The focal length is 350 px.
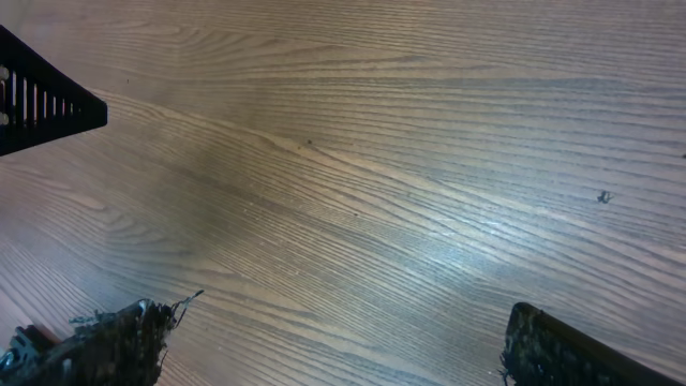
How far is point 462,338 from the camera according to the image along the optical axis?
0.295 meters

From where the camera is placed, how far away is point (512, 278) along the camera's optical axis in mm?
289

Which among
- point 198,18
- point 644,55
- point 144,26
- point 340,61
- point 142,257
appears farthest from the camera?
point 144,26

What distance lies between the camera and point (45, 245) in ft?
1.785

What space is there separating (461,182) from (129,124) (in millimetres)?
481

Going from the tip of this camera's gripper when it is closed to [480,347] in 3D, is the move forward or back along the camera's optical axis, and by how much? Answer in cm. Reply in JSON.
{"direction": "forward", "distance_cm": 19.3}

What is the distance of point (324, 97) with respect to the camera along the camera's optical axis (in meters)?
0.394

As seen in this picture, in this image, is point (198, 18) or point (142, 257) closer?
point (142, 257)

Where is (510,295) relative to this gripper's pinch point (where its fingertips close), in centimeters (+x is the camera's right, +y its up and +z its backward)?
(14.2, -5.2, -19.2)

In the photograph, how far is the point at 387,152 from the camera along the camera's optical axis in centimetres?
35.2

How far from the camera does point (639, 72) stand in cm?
28.1

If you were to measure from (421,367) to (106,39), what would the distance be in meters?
0.687

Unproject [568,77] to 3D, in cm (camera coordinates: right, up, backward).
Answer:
(20.0, 9.9, -30.1)

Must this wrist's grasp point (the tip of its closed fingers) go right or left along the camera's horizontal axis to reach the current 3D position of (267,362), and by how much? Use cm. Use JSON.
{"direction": "left", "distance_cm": 7.5}

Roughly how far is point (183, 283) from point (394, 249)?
0.871 feet

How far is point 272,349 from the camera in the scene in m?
0.361

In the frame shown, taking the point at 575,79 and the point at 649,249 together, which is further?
the point at 575,79

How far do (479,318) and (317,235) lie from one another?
170mm

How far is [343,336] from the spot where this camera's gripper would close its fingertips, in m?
0.262

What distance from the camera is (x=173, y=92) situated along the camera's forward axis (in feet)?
1.618

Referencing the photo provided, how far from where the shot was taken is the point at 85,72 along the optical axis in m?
0.593

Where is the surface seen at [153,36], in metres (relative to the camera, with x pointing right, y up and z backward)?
(-0.290, 0.240, -0.537)

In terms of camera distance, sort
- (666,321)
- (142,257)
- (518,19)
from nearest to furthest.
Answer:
(666,321) → (518,19) → (142,257)

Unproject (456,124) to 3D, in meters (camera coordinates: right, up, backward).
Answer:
(0.110, 0.063, -0.331)

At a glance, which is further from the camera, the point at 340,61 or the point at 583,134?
the point at 340,61

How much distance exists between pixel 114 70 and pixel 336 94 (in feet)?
1.351

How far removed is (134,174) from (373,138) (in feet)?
1.164
